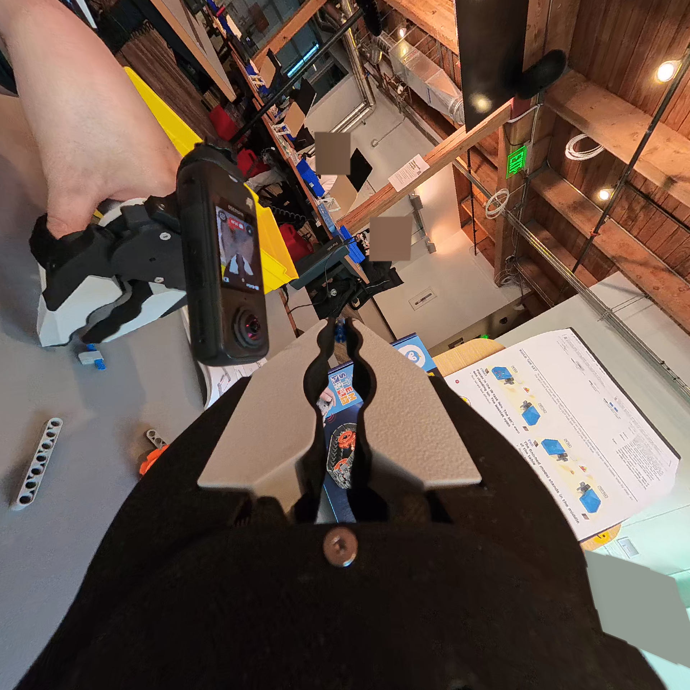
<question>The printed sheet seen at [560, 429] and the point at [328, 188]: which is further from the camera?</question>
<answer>The farther one is the point at [328, 188].</answer>
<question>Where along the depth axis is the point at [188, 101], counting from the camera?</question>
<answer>The depth is 3.47 m.</answer>
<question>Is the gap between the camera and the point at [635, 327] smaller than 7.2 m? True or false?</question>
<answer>True.</answer>
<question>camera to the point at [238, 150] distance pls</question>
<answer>Looks like 3.70 m.</answer>
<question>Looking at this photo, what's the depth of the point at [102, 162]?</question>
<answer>It's about 0.17 m away.</answer>
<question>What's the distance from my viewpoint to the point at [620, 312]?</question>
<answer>3.81 m.</answer>
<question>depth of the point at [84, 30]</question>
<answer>That's 0.16 m.</answer>
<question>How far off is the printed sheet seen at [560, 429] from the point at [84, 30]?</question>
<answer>Close to 0.64 m.</answer>
